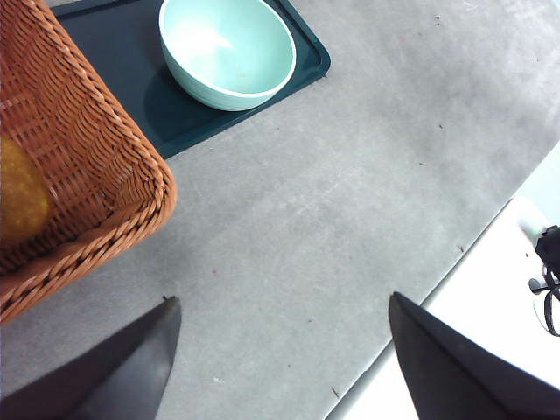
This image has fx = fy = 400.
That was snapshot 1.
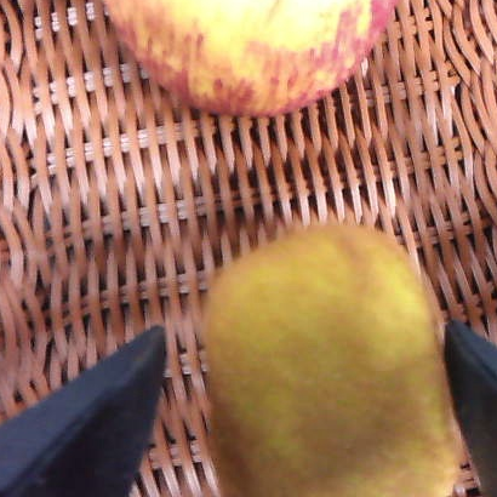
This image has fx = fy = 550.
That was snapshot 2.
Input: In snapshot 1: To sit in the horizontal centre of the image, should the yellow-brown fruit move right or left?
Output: right
